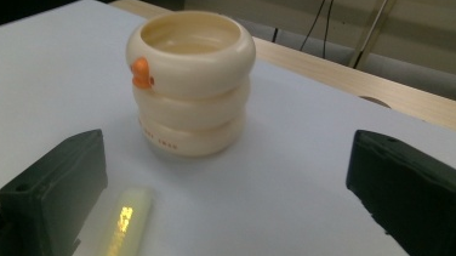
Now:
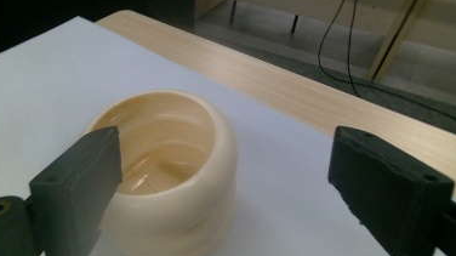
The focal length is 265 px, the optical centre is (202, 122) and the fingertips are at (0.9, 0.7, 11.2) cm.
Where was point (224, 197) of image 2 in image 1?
[244, 80]
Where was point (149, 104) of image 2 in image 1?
[179, 28]
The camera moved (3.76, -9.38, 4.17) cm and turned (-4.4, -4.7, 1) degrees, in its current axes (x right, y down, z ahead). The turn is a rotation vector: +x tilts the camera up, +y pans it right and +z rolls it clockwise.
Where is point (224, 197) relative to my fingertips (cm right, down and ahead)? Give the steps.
Same point in image 1: (244, 80)
Lens distortion: small
Corrected for the turn = (244, 80) rotated by (4.4, 4.7, -1) degrees = (267, 57)
Shift in y = 57 − 197 = -140 px
Pixels from centre = 57 − 122 = -65 px
Depth = (focal length × move down − pixels from centre × move ahead) ÷ shift = (265 × (-9.38) − (-65) × 4.17) ÷ (-140) = (-2485.7 − (-271.05)) ÷ (-140) = -2214.65 ÷ (-140) = 15.8 cm
Right of the camera = (x − centre x) × depth ÷ focal length = (224 − 202) × 15.8 ÷ 265 = 1.3 cm
Down from the camera = (y − centre y) × depth ÷ focal length = (197 − 122) × 15.8 ÷ 265 = 4.5 cm
Offset = (right, down, depth) − fingertips = (1.3, 4.5, 15.8) − (0.9, 0.7, 11.2) = (0.4, 3.8, 4.6) cm
Between the fingers? no
